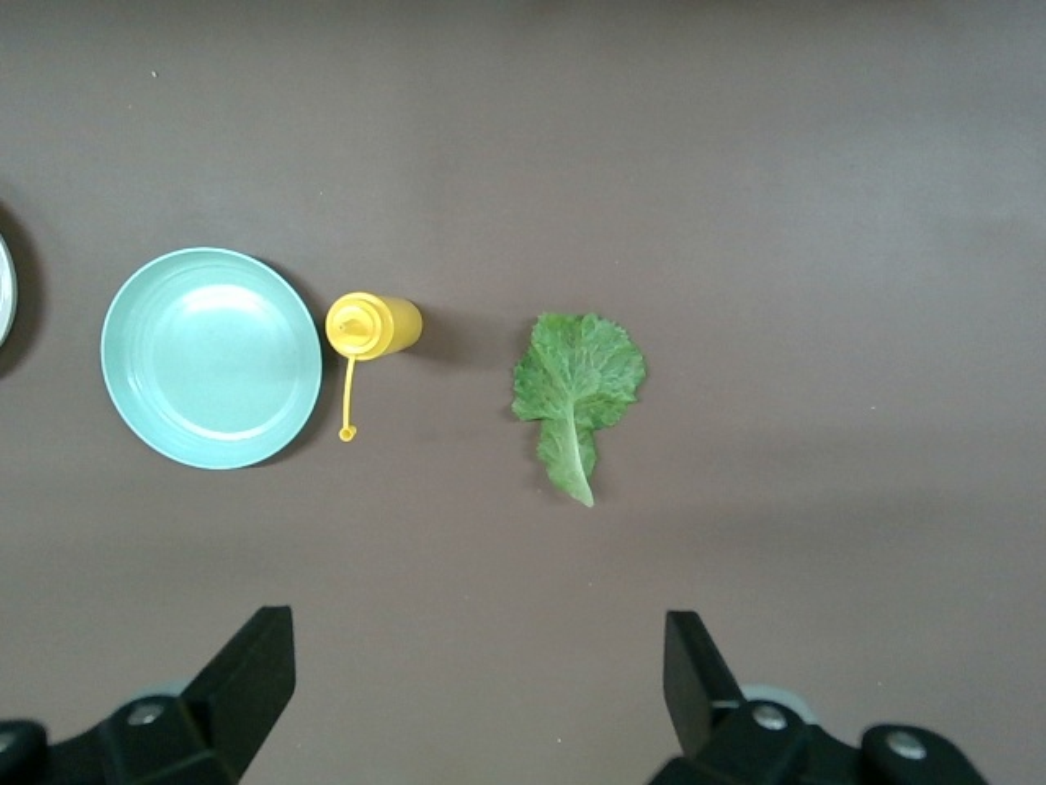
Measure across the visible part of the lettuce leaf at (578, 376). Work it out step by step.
Physical span ≈ 13.9 cm
Endpoints: (543, 462), (602, 320)
Span in the image = √((602 − 543)² + (462 − 320)²) = 154 px
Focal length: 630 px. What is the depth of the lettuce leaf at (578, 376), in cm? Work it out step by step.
Depth = focal length × physical span / span in the image = 630 × 13.9 / 154 = 56.9 cm
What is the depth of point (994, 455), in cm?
59.3
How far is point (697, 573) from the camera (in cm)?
61.1
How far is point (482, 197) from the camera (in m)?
0.564
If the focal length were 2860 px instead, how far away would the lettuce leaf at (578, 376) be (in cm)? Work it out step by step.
Depth = focal length × physical span / span in the image = 2860 × 13.9 / 154 = 258.1 cm
